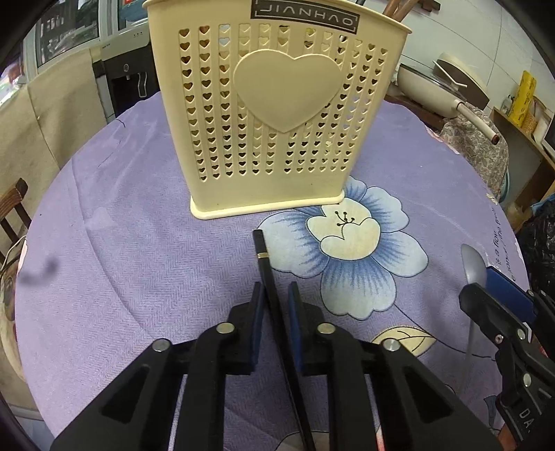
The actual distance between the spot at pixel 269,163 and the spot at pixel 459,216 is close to 22.9 cm.
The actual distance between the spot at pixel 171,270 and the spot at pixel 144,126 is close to 25.5 cm.
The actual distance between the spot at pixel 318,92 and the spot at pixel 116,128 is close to 34.5 cm.
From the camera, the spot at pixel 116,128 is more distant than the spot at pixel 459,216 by 6.3 cm.
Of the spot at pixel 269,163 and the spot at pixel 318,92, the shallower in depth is the spot at pixel 318,92.
